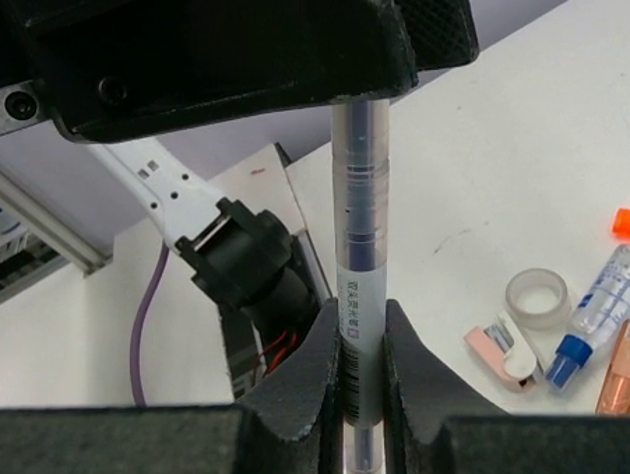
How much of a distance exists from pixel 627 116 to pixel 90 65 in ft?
1.82

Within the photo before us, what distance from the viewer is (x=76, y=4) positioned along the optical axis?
0.11 meters

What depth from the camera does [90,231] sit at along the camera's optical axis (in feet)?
2.59

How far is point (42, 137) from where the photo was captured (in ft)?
2.28

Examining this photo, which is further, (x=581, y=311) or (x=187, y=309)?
(x=187, y=309)

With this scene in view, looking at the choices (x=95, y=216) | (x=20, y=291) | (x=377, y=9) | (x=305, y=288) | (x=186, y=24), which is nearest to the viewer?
(x=377, y=9)

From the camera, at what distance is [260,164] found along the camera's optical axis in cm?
76.2

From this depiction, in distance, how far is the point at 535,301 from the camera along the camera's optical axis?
448mm

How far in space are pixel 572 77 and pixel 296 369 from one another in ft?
2.01

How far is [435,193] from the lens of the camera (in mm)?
585

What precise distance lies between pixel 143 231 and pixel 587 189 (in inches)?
22.89

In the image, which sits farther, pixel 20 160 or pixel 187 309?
pixel 20 160

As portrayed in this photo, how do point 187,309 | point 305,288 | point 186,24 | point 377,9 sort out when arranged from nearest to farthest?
point 377,9, point 186,24, point 305,288, point 187,309

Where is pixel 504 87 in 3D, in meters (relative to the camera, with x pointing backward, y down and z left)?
(-0.638, -0.180, -0.228)

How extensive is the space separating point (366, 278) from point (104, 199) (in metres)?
0.73

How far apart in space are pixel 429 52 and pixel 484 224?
452 millimetres

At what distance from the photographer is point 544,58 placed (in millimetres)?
638

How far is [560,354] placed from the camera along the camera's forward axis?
391 millimetres

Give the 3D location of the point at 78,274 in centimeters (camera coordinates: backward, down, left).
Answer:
(-80.6, 5.3, 32.9)

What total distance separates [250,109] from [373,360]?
57mm

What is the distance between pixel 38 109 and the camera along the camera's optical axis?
0.407 ft

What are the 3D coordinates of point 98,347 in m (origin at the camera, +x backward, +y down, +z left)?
(-0.686, 0.132, 0.258)
